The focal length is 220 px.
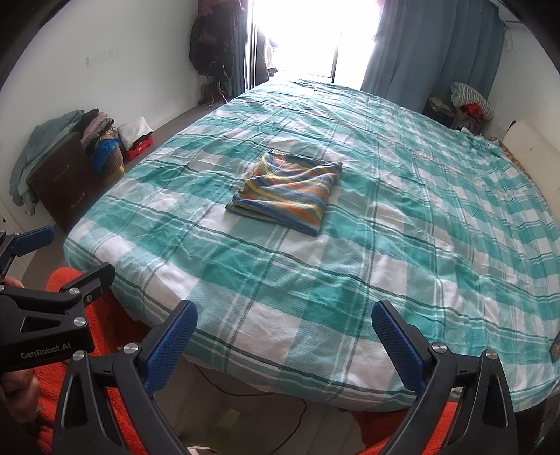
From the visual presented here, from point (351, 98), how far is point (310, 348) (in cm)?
143.5

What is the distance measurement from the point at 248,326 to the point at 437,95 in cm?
267.4

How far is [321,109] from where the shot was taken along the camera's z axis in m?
0.897

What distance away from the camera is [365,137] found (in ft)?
2.448

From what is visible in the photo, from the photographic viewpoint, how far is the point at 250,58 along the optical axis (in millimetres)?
2008

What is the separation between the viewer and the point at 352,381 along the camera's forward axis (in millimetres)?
258

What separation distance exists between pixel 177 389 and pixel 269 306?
2.061 feet

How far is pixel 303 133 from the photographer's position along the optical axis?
69.8 centimetres

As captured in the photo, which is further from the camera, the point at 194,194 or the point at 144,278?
the point at 194,194

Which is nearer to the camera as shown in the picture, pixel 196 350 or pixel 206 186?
pixel 196 350

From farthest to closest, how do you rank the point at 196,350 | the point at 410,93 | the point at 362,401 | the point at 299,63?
the point at 299,63
the point at 410,93
the point at 196,350
the point at 362,401

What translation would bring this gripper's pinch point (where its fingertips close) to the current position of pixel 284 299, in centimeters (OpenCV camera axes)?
(0.1, 5.3, 19.2)

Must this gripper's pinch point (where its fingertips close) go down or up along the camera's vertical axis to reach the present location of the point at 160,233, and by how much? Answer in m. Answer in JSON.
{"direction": "up", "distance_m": 0.050}

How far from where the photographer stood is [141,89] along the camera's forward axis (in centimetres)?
128.9

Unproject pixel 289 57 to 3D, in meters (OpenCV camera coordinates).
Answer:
(0.104, -2.872, 2.493)

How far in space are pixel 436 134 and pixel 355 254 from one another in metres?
1.261

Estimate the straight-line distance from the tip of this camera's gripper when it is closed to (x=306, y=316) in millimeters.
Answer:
199

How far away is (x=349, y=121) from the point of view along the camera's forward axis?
830 mm

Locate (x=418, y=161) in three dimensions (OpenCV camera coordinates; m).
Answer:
(0.540, -0.314, 0.694)

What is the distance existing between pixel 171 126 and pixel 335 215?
7.182 ft

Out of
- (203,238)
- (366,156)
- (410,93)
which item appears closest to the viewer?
(203,238)

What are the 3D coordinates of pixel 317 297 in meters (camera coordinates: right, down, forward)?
(0.054, 0.089, 0.329)

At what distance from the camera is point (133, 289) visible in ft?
1.040

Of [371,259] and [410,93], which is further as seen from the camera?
[410,93]

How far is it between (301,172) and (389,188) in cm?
25.3

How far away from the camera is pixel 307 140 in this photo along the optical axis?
2.154ft

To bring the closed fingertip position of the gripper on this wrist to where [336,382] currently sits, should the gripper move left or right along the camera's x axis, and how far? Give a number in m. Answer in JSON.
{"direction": "right", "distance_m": 0.077}
